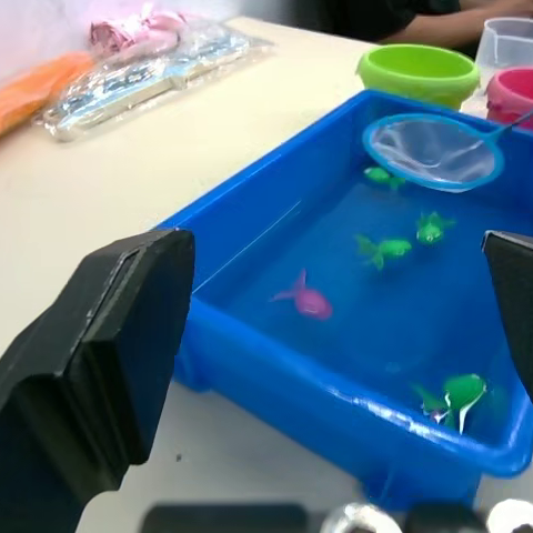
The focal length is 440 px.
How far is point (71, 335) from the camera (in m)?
0.058
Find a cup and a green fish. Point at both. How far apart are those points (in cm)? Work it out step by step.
Cup: at (394, 74), depth ≈ 42.3 cm
Green fish: at (391, 249), depth ≈ 31.4 cm
Difference across the image ≈ 17.6 cm
Depth difference = 42.3 − 31.4 = 10.9 cm
Distance = √(difference across the image² + depth difference²) = √(17.6² + 10.9²) = 20.7 cm
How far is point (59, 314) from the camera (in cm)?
6.1
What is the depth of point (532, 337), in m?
0.079
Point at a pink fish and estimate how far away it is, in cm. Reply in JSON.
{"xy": [310, 302], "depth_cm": 27.6}
